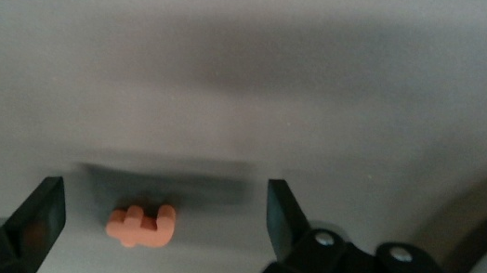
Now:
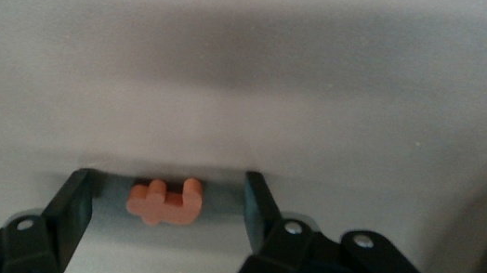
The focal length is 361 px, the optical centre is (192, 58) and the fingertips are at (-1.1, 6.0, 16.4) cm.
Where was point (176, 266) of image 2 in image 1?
out of view
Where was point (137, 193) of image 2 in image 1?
[116, 217]
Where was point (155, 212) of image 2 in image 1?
[132, 235]
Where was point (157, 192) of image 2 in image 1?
[135, 216]
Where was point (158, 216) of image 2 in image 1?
[134, 239]
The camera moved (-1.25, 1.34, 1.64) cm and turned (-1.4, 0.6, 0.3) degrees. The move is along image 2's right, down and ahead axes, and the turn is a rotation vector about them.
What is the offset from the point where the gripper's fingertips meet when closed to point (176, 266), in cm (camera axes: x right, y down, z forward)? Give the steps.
Match in image 1: out of view, so can't triangulate
Estimated depth ≈ 16.1 cm
Right of the camera ≈ -0.8 cm
Down from the camera ≈ 9.4 cm
From the fingertips = (right, down, depth) - fingertips = (-0.8, 9.4, 16.1) - (-1.1, 6.0, 16.4) = (0.3, 3.4, -0.3) cm
Is that point where the fingertips would close? no
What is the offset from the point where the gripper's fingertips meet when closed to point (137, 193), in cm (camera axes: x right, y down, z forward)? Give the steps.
Match in image 1: (116, 217)
Lens distortion: small
With the camera's turn undone = (116, 217) rotated by (1.4, -0.6, -0.3) degrees = (114, 207)
Disparity in x = 114 - 137 = -23 px
Pixels from centre = 114 - 192 = -78 px
Depth = (focal length * move right - pixels from centre * move ahead) / disparity = (361 * (-1.25) - (-78) * 1.64) / (-23) = (-451.25 - (-127.92)) / (-23) = -323.33 / (-23) = 14.1 cm
Right of the camera = (x - centre x) * depth / focal length = (137 - 192) * 14.1 / 361 = -2.1 cm
Down from the camera = (y - centre y) * depth / focal length = (193 - 58) * 14.1 / 361 = 5.3 cm
From the fingertips = (right, down, depth) - fingertips = (-2.1, 5.3, 14.1) - (-1.1, 6.0, 16.4) = (-1.0, -0.7, -2.3) cm
Is that point where the fingertips would close? yes
